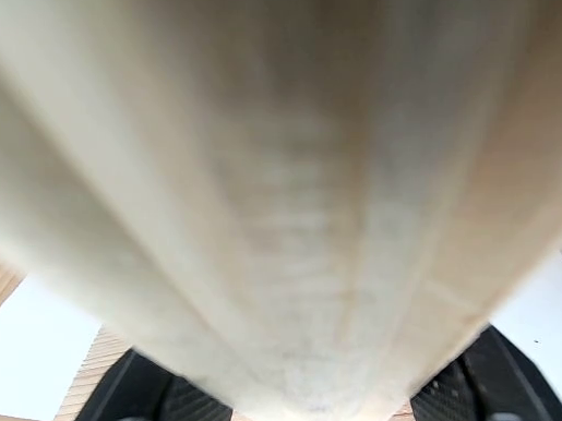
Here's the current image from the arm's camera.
How far do you reckon pixel (135, 17) is from pixel (43, 383), in centimeters?
=> 34.8
Distance between pixel (325, 17) and pixel (144, 130) please
I need it in centimeters.
=> 2.3
What is the depth value of pixel (325, 17), in centimeters?
=> 3.5
Is pixel (449, 357) nearer to the camera than pixel (135, 17), or the other way round?
=> pixel (135, 17)
